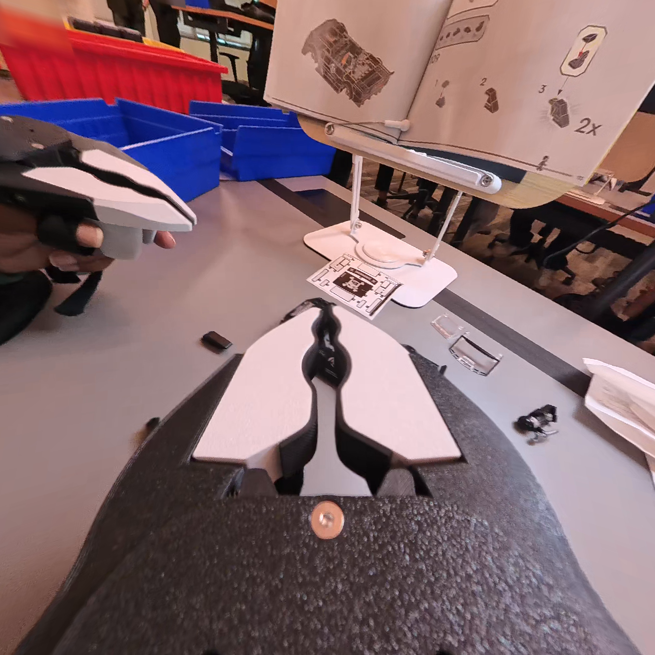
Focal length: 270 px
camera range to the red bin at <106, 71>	557 mm.
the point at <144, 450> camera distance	65 mm.
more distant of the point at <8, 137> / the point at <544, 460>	The point at <544, 460>.
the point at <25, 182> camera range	163 mm.
